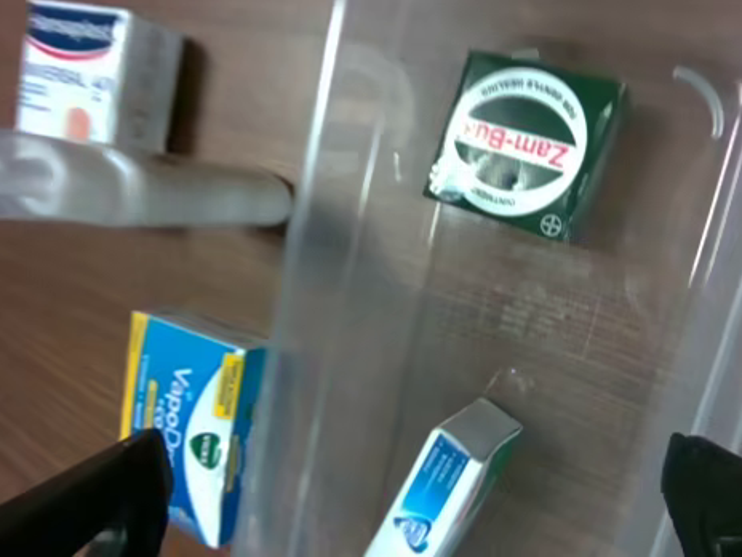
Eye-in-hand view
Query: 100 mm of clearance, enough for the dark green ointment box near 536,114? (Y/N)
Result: Y
